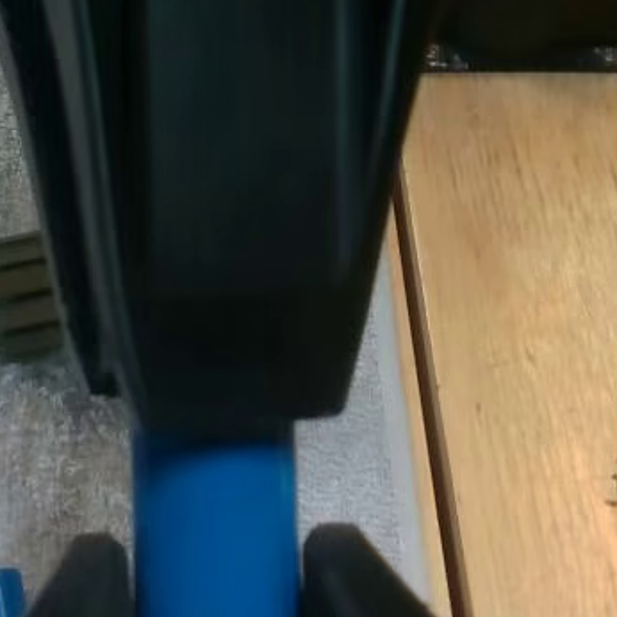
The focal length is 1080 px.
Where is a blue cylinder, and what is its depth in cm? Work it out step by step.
Location: (214, 503)
Endpoints: (136, 561), (296, 557)
Span in pixels = √((296 − 136)² + (561 − 557)²) = 160 px
Actual span ≈ 1.4 cm
Distance = focal length × actual span ÷ span in pixels = 1080 × 1.4 ÷ 160 = 9.4 cm
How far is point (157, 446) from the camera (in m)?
0.09
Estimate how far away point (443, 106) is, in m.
0.41
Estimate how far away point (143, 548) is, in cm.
9.3
